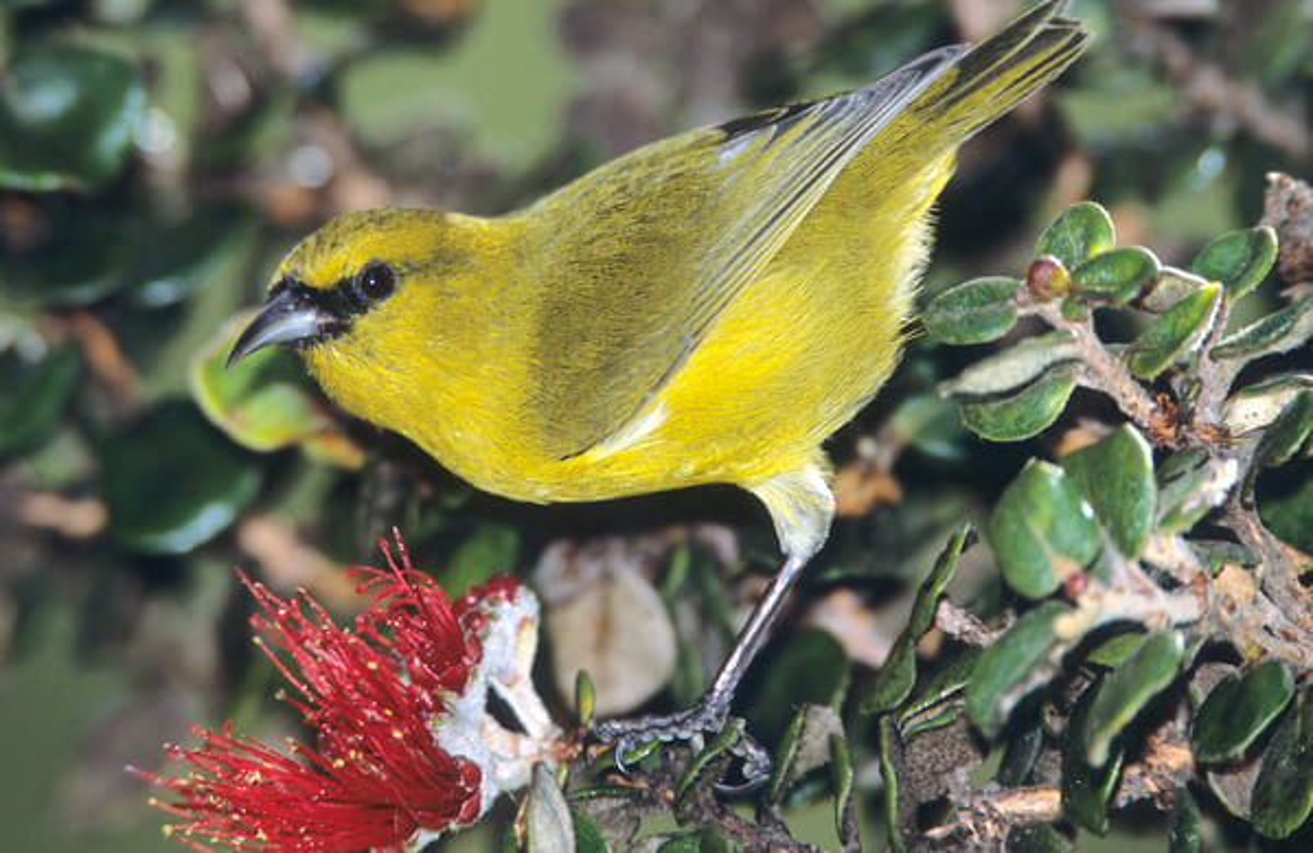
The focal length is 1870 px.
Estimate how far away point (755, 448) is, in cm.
24.3
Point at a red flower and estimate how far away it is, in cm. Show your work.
Location: (362, 724)
Endpoints: (191, 843), (533, 606)
Apparent size = √((533 − 191)² + (843 − 606)²) = 416 px
Actual size ≈ 5.0 cm
Distance from the camera = focal length × actual size ÷ apparent size = 1870 × 5.0 ÷ 416 = 22.5 cm
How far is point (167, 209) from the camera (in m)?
0.312
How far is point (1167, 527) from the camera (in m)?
0.183
